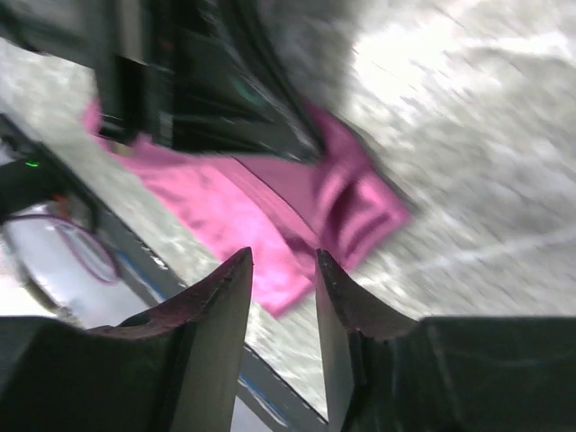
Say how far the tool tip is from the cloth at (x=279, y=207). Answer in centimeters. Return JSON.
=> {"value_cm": 9.2}
